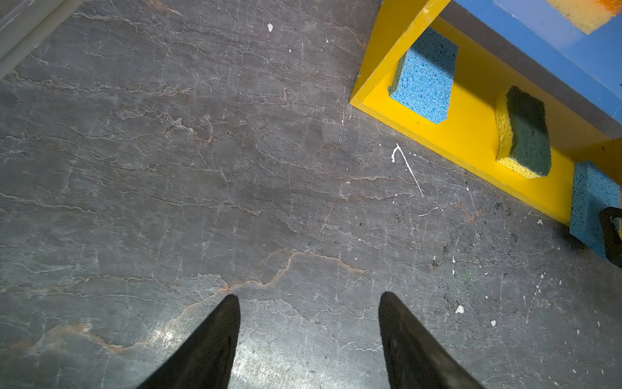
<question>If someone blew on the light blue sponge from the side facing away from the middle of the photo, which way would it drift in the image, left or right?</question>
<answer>left</answer>
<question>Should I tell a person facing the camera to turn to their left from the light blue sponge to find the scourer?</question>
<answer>yes</answer>
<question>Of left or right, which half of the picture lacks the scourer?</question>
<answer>left</answer>
